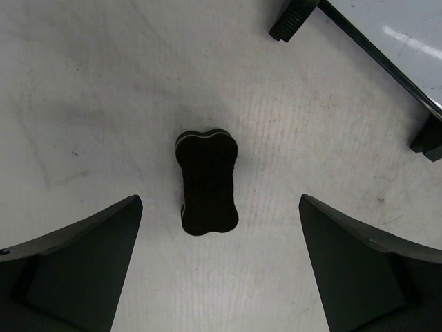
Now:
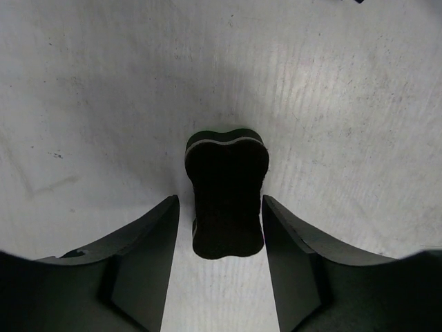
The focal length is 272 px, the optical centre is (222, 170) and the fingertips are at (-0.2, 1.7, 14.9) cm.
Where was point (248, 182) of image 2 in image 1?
[224, 168]
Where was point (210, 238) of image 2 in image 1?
[196, 215]
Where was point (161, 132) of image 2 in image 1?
[156, 133]
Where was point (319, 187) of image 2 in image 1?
[278, 176]
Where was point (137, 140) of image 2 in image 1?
[137, 139]
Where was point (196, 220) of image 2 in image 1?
[184, 201]
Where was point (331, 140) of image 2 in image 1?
[283, 137]
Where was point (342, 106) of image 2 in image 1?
[288, 112]
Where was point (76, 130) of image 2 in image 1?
[91, 132]
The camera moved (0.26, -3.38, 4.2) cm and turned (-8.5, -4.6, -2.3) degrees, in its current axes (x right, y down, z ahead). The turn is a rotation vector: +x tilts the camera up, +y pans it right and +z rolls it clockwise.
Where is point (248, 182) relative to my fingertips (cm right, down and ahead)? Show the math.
Match in image 1: (224, 168)
Lens distortion: small
With the camera's turn undone = (224, 168) rotated by (8.5, 4.6, 2.3) degrees = (247, 128)
Parallax in y = 128 − 182 = -54 px
Pixels from centre = 128 − 170 = -42 px
Depth = (focal length × move down − pixels from centre × move ahead) / parallax = (272 × (-3.38) − (-42) × 4.2) / (-54) = (-919.36 − (-176.4)) / (-54) = -742.96 / (-54) = 13.8 cm
Right of the camera = (x − centre x) × depth / focal length = (248 − 222) × 13.8 / 272 = 1.3 cm
Down from the camera = (y − centre y) × depth / focal length = (182 − 170) × 13.8 / 272 = 0.6 cm
Offset = (right, down, depth) − fingertips = (1.3, 0.6, 13.8) − (-0.2, 1.7, 14.9) = (1.5, -1.1, -1.1) cm
Between the fingers? maybe
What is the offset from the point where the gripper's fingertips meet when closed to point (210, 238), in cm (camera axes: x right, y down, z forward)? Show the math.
Match in image 1: (196, 215)
Lens distortion: small
With the camera's turn undone = (196, 215) rotated by (8.5, 4.6, 2.3) degrees = (217, 174)
Parallax in y = 174 − 238 = -64 px
Pixels from centre = 174 − 170 = 4 px
Depth = (focal length × move down − pixels from centre × move ahead) / parallax = (272 × (-3.38) − 4 × 4.2) / (-64) = (-919.36 − 16.8) / (-64) = -936.16 / (-64) = 14.6 cm
Right of the camera = (x − centre x) × depth / focal length = (210 − 222) × 14.6 / 272 = -0.6 cm
Down from the camera = (y − centre y) × depth / focal length = (238 − 170) × 14.6 / 272 = 3.6 cm
Offset = (right, down, depth) − fingertips = (-0.6, 3.6, 14.6) − (-0.2, 1.7, 14.9) = (-0.4, 1.9, -0.3) cm
Between the fingers? yes
